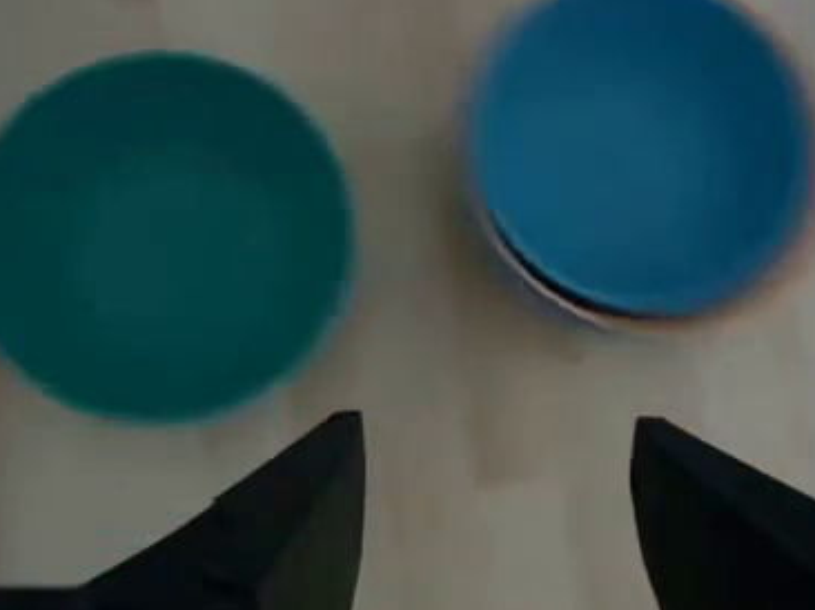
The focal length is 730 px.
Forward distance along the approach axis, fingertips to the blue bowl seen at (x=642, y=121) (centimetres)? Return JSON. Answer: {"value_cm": 24.7}
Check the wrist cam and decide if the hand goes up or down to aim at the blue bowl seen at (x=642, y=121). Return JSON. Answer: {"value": "up"}
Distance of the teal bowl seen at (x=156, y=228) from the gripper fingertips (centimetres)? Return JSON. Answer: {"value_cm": 26.1}
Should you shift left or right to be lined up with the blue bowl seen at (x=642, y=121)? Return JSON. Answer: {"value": "right"}
